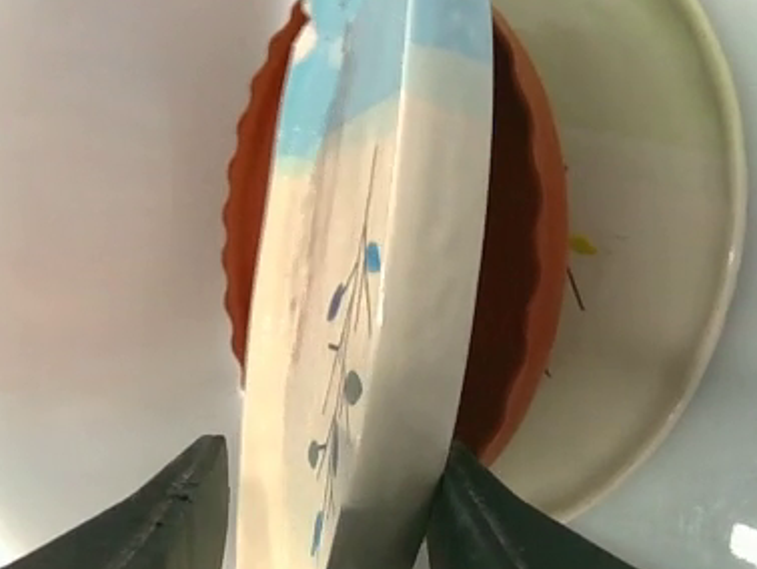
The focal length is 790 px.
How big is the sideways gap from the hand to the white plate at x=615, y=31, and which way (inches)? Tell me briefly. Looks like 3.2 inches right.
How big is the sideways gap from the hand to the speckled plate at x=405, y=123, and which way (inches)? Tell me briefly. Looks like 0.5 inches right.
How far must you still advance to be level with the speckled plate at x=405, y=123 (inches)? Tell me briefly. Still 0.8 inches.
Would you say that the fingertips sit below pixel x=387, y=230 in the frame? Yes.
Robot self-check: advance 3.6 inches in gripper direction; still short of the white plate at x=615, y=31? yes
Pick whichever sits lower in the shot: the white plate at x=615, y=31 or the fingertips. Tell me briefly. In the shot, the fingertips appear lower than the white plate at x=615, y=31.
